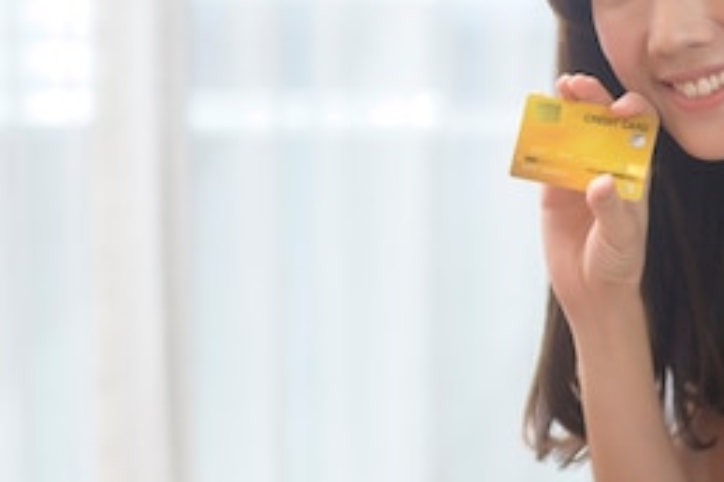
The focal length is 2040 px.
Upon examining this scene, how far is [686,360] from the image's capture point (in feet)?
5.70

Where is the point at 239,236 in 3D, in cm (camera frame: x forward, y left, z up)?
(296, 18, 1)

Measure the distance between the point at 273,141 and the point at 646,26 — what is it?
143cm

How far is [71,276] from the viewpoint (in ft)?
9.76

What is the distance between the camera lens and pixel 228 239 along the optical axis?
9.74 ft

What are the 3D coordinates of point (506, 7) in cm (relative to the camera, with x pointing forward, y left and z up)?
(294, -21, 34)

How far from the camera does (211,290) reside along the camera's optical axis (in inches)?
117

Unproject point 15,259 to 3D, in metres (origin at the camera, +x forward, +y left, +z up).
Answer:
(2.97, 0.50, -0.03)

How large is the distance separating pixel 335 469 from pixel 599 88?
57.6 inches

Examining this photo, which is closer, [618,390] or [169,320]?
[618,390]

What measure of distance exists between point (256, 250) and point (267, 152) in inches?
5.6

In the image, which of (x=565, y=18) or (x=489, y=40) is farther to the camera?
(x=489, y=40)

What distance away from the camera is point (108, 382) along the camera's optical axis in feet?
9.73

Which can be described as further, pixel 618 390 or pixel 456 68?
pixel 456 68

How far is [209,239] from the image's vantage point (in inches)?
117

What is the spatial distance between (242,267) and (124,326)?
0.19 m

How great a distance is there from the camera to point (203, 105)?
116 inches

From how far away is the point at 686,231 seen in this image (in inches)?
67.7

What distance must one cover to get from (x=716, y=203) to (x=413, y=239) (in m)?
1.25

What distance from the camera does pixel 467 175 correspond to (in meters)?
2.97

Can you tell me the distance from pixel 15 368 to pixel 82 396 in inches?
4.1
